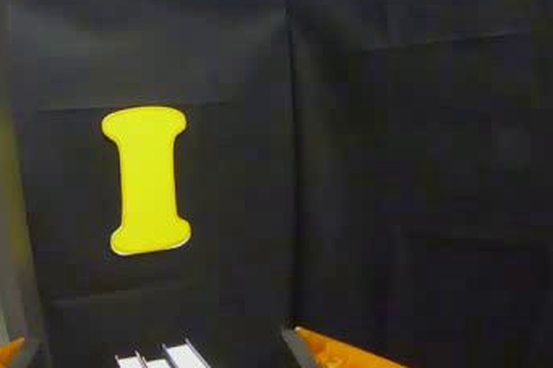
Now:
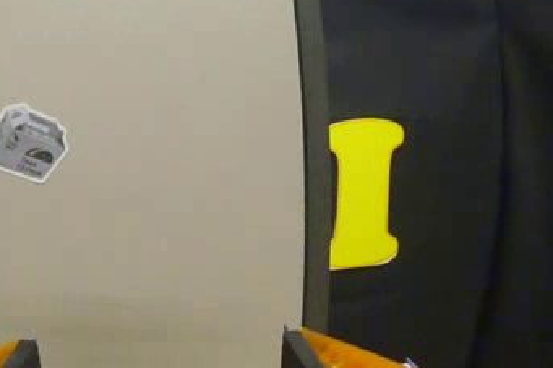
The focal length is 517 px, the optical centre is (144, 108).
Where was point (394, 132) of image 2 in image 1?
[176, 119]
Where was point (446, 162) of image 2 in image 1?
[235, 147]
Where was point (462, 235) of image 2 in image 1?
[257, 218]
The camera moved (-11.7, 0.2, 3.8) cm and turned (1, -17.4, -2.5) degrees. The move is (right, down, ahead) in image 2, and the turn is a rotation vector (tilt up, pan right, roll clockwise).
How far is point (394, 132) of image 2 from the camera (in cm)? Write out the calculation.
Match in image 1: (176, 119)
Lens distortion: too large to triangulate
Depth by eye ≈ 87.8 cm
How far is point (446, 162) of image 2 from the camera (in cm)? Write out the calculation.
Match in image 1: (235, 147)
Lens distortion: too large to triangulate
Depth by eye ≈ 86.8 cm
